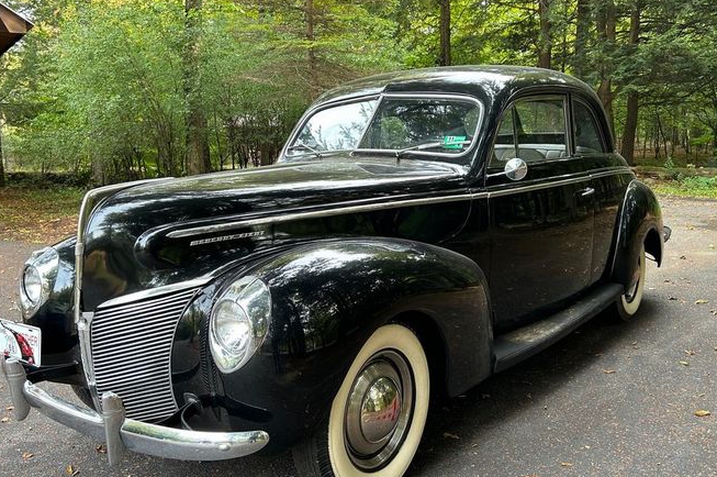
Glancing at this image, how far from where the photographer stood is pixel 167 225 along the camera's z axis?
7.29 ft

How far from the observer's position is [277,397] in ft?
6.45

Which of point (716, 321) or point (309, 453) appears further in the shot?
point (716, 321)

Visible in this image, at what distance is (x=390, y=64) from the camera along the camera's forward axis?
40.4 ft

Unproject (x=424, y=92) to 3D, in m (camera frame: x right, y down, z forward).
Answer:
(0.40, -0.88, 3.42)

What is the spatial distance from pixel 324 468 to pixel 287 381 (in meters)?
0.45

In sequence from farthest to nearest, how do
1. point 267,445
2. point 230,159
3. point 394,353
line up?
point 230,159
point 394,353
point 267,445

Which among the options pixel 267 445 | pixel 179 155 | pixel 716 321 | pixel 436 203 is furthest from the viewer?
pixel 179 155

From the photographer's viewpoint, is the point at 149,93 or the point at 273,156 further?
the point at 273,156

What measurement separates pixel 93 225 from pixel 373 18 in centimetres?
1087

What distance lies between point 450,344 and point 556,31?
15.0m

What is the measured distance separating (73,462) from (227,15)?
11037 millimetres

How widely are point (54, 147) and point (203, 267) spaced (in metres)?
13.3

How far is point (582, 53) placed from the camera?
15645mm

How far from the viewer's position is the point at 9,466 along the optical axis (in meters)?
2.73

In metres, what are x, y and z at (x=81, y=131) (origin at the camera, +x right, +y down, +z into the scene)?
(-5.95, -2.30, 12.35)

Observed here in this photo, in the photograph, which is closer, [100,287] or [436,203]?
[100,287]

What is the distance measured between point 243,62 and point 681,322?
9.79 meters

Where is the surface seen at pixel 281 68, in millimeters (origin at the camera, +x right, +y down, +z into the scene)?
(-1555, -3435, 11537)

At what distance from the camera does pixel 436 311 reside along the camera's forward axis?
8.10ft

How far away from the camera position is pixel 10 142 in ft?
52.1

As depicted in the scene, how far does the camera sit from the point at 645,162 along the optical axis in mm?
21161

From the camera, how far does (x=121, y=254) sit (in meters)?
2.23
